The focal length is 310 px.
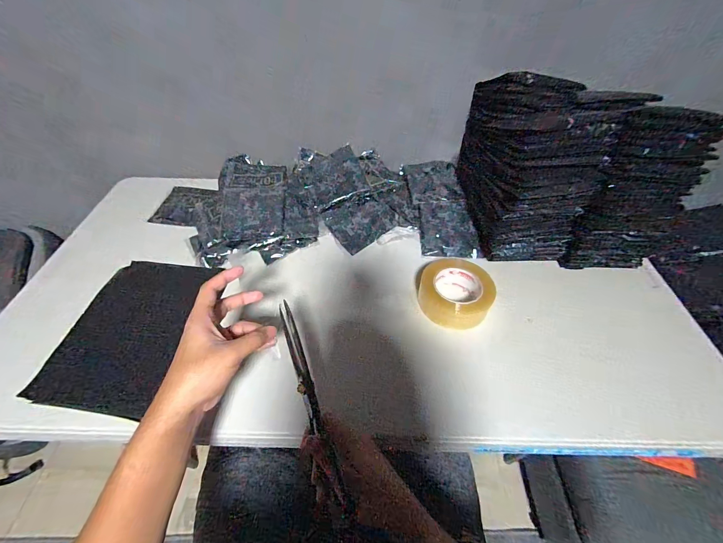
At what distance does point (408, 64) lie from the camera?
2.071ft

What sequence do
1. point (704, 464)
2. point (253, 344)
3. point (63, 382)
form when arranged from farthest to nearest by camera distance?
point (704, 464) > point (63, 382) > point (253, 344)

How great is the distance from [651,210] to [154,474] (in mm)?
739

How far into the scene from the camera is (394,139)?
72.5 centimetres

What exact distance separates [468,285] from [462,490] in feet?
1.17

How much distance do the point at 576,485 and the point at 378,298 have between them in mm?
716

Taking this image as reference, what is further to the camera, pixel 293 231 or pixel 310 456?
pixel 293 231

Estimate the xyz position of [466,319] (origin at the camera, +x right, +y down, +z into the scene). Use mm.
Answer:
(177, 81, 516)

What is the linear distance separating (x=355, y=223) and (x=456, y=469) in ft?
1.65

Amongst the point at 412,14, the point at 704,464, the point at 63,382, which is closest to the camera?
the point at 63,382

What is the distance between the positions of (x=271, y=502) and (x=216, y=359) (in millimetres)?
341

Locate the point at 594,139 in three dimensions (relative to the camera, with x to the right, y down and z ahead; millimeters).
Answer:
(333, -188, 437)

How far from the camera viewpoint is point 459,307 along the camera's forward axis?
0.53 meters

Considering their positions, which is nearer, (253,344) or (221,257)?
(253,344)

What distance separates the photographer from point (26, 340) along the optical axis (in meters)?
0.55

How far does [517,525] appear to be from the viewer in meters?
0.92

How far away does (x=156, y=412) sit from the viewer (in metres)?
0.29

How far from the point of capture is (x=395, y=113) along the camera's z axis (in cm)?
69.5

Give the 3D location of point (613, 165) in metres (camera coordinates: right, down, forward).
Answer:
(0.370, -0.155, 0.449)

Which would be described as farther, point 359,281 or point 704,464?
point 704,464

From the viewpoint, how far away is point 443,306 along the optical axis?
523 mm

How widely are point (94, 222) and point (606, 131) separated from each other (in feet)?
3.14

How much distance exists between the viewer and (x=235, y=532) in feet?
1.61
